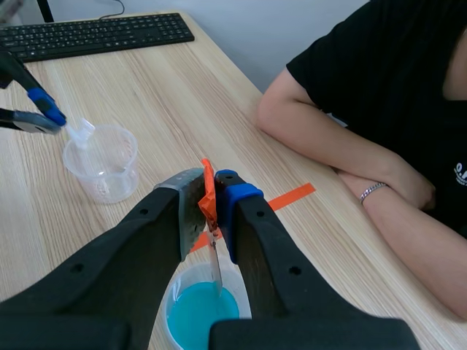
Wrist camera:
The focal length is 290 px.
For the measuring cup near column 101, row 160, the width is 3.5 inches.
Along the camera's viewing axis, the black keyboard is 24.7 inches out.
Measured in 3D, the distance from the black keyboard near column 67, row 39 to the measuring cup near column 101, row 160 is 14.8 inches.
